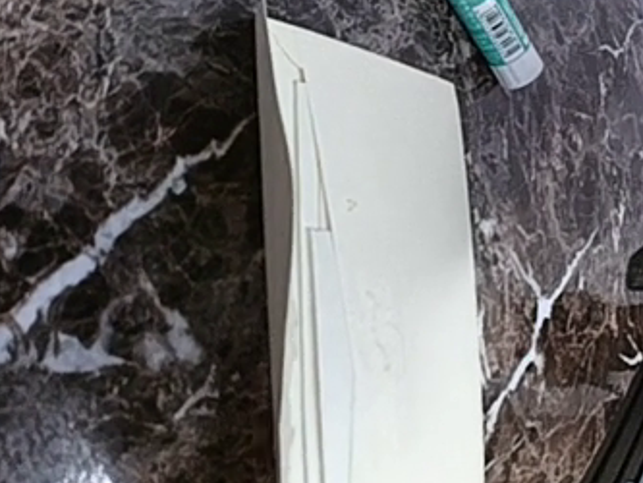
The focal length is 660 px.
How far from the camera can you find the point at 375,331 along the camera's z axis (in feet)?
0.689

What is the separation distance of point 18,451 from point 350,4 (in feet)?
0.594

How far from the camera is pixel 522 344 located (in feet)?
0.976

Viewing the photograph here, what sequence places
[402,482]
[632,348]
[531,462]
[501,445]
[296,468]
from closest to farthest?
[296,468]
[402,482]
[501,445]
[531,462]
[632,348]

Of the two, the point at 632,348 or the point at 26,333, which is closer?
the point at 26,333

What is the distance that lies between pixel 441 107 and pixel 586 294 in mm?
173

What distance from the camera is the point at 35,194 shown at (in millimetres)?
137

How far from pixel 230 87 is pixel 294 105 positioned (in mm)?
24

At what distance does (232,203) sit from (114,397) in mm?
62

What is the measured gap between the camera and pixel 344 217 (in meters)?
0.207

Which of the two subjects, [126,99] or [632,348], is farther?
[632,348]

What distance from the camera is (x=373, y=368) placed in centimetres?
20.8

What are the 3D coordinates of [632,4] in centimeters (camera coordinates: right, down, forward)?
(30.1, -22.3, 56.1)

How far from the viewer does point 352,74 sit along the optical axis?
0.721 ft

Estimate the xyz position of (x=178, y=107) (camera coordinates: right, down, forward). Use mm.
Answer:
(-37, -35, 168)

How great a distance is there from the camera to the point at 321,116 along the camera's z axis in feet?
0.676

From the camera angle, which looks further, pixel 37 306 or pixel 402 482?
pixel 402 482

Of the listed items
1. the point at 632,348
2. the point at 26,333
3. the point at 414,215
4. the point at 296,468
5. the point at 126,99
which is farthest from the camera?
the point at 632,348

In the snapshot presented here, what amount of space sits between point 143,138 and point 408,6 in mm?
143

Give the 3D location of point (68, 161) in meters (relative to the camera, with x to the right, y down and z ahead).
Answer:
(-0.058, -0.018, 0.144)

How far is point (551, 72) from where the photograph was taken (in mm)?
363

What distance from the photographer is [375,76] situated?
22.8 cm

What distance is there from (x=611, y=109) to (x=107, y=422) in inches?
16.54
